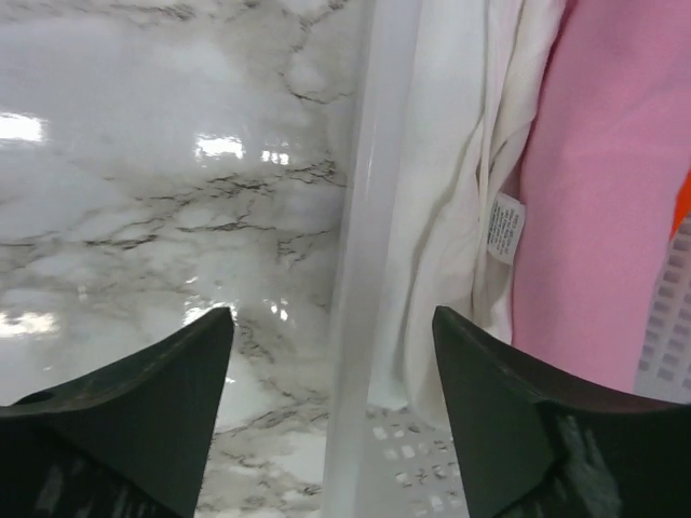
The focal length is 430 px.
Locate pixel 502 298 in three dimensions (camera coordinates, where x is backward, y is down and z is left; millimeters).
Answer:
(-196, 17, -72)

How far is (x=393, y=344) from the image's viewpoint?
0.617ft

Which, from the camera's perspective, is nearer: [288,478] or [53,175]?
[53,175]

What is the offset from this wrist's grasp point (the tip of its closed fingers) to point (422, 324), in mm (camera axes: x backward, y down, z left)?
(-42, 9, -40)

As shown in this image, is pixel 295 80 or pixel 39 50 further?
pixel 295 80

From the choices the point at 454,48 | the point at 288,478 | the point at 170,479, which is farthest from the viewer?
the point at 288,478

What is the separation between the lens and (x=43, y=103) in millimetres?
172

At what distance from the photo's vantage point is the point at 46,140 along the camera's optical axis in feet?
0.579

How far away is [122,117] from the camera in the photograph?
7.26 inches

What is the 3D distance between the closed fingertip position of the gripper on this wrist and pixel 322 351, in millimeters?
113

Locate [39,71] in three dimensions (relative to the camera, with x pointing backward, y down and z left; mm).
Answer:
(-169, -77, 125)

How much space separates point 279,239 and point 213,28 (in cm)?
10.3

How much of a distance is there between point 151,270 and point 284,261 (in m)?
0.067

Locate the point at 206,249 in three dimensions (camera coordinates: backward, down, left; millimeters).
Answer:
(-214, -6, 72)

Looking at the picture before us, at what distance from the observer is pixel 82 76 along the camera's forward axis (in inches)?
6.90

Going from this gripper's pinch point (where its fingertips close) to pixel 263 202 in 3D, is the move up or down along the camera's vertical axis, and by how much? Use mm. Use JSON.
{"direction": "up", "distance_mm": 50}

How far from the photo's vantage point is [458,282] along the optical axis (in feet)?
0.654

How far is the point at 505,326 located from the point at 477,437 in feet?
0.330

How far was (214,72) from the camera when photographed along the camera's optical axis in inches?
7.63

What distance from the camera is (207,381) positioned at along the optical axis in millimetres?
123

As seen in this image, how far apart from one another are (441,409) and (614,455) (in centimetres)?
14.6

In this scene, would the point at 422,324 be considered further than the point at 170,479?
Yes

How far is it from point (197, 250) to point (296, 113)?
0.279ft

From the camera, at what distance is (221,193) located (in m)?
0.210

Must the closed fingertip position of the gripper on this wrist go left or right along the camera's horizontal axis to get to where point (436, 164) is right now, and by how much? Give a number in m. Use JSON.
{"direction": "right", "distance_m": 0.042}

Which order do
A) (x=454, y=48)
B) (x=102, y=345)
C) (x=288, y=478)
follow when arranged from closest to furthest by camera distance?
1. (x=454, y=48)
2. (x=102, y=345)
3. (x=288, y=478)

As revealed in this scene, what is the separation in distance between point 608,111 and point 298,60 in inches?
5.45
